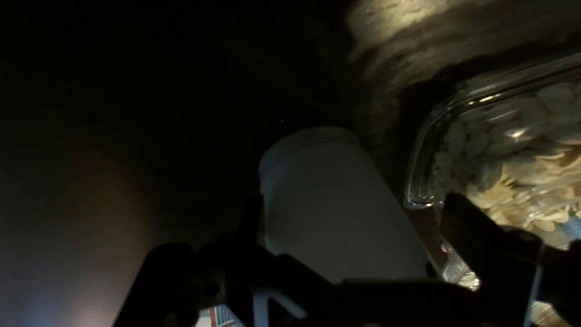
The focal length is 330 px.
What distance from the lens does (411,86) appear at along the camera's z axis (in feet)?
0.540

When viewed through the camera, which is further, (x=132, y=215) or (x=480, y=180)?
(x=132, y=215)

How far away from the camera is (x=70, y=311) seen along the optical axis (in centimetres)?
29.5

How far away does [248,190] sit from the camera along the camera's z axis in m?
0.206

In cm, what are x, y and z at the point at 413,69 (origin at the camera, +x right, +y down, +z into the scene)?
(5.7, -4.5, 15.6)

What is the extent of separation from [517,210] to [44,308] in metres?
0.353

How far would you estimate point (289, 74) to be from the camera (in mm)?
141

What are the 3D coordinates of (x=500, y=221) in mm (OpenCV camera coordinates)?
(114, 31, 183)

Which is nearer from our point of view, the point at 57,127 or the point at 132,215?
the point at 57,127

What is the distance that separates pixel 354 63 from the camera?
0.144 m

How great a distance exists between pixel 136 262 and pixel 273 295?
199 mm

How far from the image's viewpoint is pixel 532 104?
17.2 centimetres

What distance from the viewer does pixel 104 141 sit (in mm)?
146

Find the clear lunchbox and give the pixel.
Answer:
(488, 98)

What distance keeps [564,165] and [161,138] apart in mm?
191

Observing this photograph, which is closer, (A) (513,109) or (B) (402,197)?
(A) (513,109)

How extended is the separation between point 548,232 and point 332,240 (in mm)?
187

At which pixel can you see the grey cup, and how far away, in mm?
(336,209), 138 mm

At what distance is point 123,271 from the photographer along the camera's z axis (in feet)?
0.841
